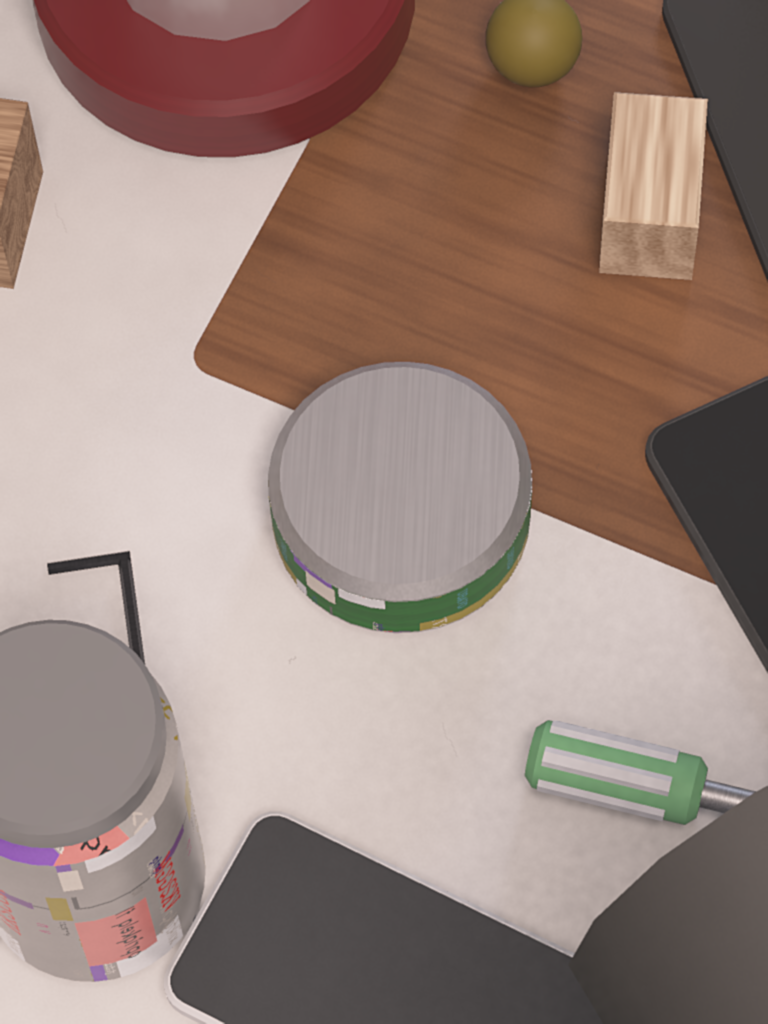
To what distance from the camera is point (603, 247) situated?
113.9 cm

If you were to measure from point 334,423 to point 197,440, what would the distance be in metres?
0.060

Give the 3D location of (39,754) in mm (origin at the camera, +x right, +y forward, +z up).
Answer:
(-96, 942, -67)

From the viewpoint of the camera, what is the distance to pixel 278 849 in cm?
106.5

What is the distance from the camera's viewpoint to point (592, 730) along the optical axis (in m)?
1.066

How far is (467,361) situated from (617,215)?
0.235 feet

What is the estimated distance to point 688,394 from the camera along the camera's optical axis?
1137 millimetres

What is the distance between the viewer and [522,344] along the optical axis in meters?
1.146

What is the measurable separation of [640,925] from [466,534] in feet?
1.275

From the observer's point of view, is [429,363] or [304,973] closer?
[304,973]

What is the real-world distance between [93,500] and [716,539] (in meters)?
0.206

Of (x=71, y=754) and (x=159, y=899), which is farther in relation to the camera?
(x=159, y=899)

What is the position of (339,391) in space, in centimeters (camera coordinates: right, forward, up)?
(-1.4, 110.1, 3.9)

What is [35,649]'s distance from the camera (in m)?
0.955

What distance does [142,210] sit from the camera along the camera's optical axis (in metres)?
1.171

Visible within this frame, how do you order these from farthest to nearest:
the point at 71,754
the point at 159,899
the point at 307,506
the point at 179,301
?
the point at 179,301 > the point at 307,506 > the point at 159,899 > the point at 71,754

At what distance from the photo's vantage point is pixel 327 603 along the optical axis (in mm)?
1094
